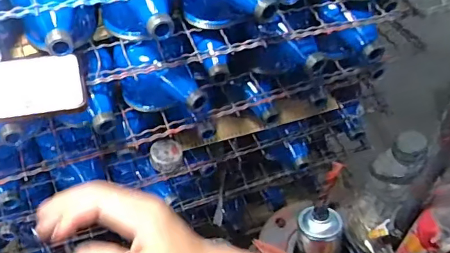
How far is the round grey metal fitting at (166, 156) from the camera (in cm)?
63.7
